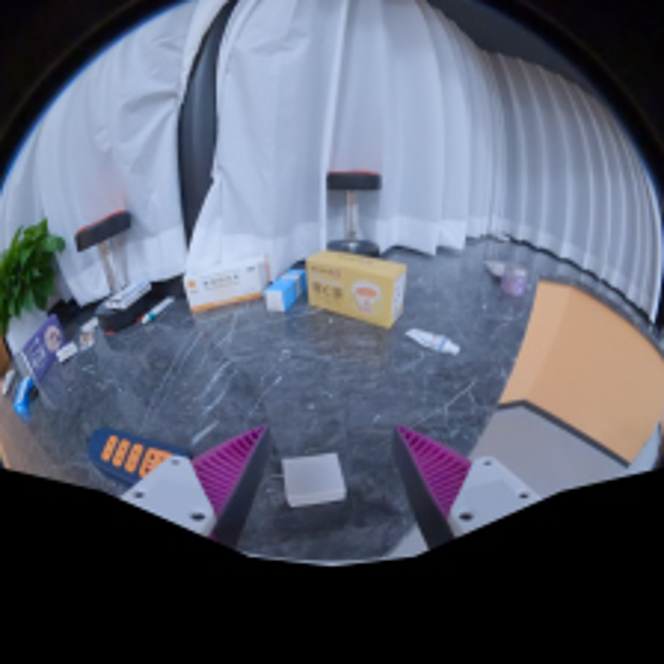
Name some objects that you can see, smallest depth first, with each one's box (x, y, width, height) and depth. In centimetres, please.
- white box: [282, 454, 65, 53], 20.2 cm
- yellow cardboard box: [305, 252, 101, 77], 44.2 cm
- blue white box: [264, 270, 41, 41], 51.1 cm
- white box: [184, 258, 86, 53], 53.1 cm
- black stool: [326, 172, 56, 86], 55.9 cm

